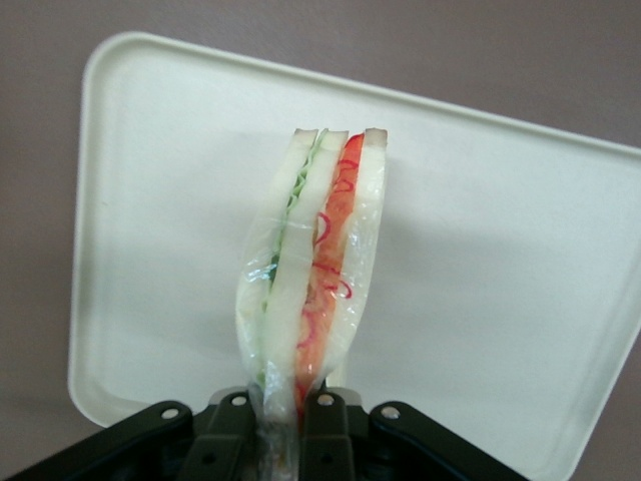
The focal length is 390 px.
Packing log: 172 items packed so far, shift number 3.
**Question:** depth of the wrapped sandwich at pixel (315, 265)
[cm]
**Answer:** 13.3 centimeters

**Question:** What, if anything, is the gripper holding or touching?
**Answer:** A sandwich in clear plastic wrap

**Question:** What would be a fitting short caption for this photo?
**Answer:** Wrapped sandwich above a white tray

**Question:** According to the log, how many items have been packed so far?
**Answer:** So far, 172 items have been packed.

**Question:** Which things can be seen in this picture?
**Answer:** A wrapped sandwich, a white tray, a brownish-grey surface and black gripper fingers are in view.

